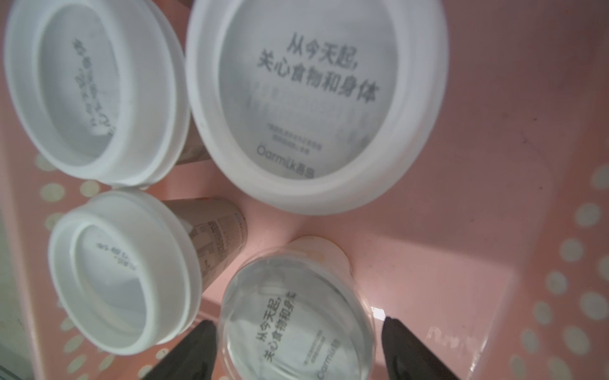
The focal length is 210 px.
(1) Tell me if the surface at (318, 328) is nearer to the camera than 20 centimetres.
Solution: yes
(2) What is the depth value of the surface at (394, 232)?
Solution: 12.6 centimetres
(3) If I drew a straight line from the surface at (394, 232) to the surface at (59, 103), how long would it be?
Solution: 16.1 centimetres
